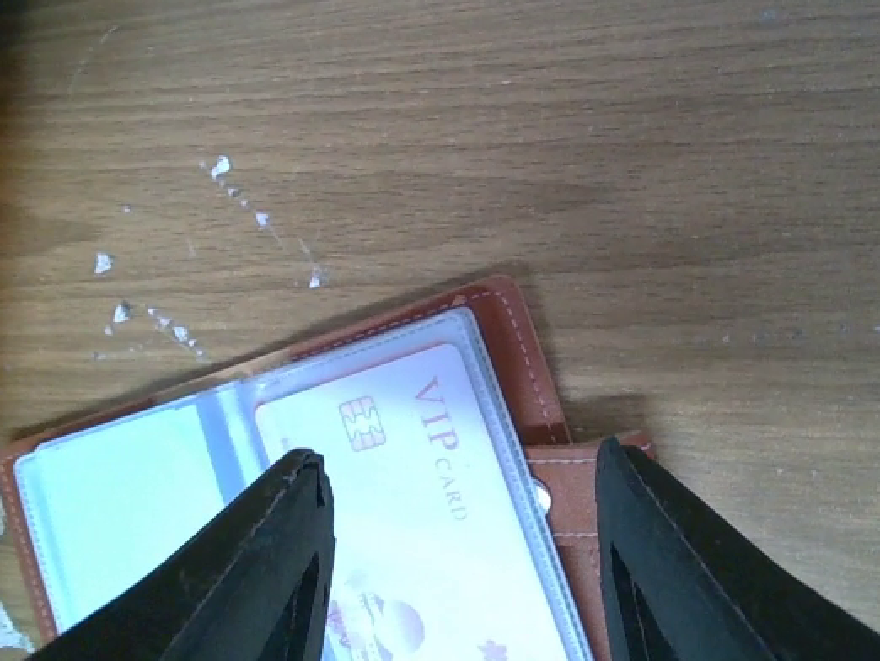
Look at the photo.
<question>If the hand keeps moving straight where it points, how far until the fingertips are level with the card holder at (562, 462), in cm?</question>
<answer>3.3 cm.</answer>
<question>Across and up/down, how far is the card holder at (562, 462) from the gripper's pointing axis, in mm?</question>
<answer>Right 20 mm, then down 26 mm.</answer>
